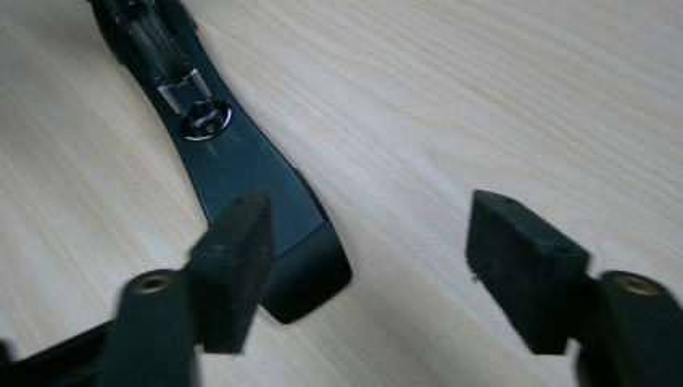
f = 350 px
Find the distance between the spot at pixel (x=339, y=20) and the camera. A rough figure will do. 22 cm
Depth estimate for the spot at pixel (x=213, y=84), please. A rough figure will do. 19 cm
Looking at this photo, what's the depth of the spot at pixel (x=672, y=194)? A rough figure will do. 17 cm
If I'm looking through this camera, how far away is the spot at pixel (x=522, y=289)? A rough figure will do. 7 cm
